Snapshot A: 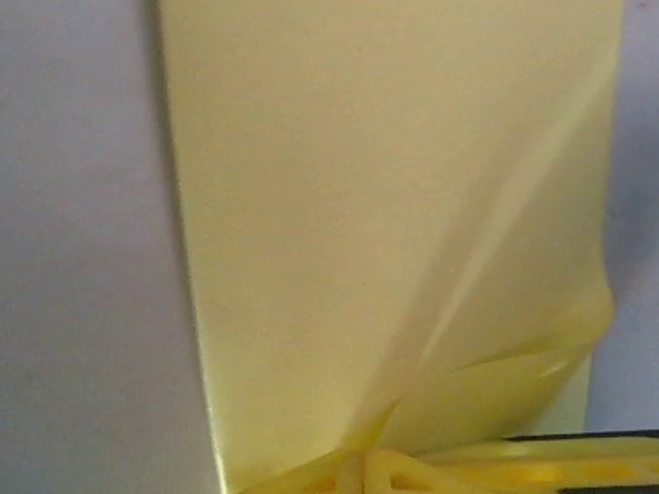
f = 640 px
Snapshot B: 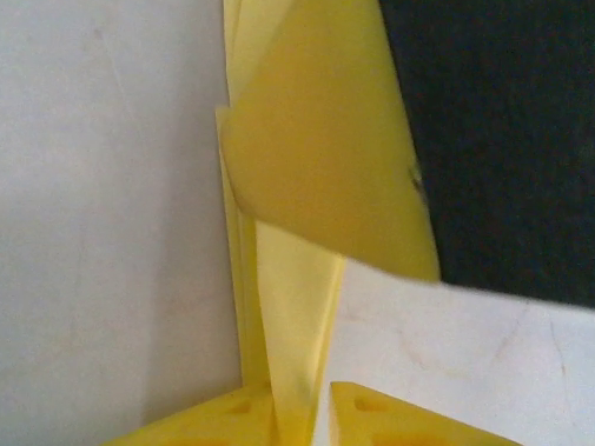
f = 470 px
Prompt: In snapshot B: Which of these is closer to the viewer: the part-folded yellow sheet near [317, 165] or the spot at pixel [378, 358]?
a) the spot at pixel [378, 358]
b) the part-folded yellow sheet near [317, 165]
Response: b

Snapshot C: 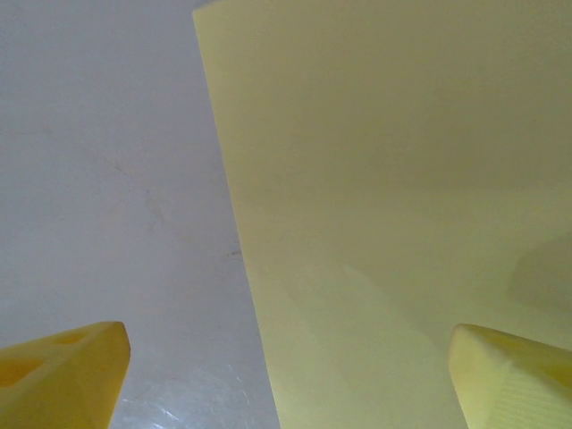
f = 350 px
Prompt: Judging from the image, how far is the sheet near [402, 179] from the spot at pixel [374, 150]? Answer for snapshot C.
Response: 0.012 meters

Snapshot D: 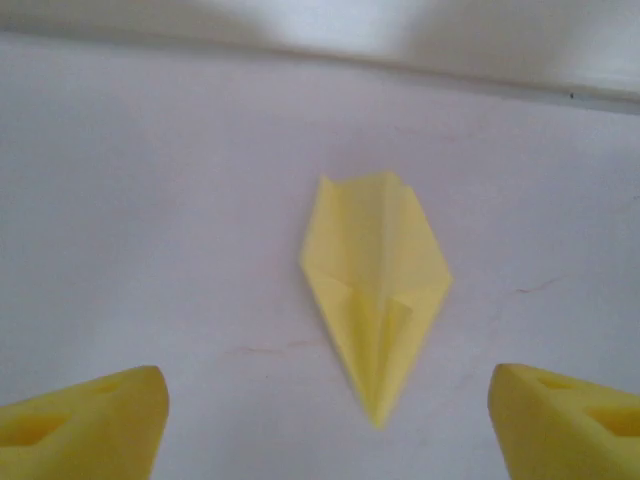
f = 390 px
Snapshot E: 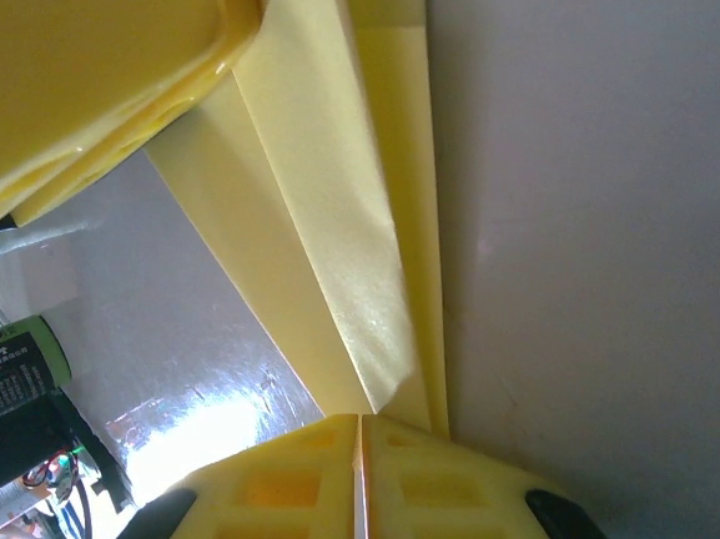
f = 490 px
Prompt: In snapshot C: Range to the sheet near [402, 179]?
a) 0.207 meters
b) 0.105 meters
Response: b

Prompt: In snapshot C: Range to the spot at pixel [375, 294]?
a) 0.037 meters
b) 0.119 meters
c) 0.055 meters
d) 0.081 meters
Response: b

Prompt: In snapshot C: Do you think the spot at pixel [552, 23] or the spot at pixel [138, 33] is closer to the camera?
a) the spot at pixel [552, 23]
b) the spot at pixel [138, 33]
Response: a

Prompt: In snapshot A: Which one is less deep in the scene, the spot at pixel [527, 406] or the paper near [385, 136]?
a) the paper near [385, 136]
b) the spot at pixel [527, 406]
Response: a

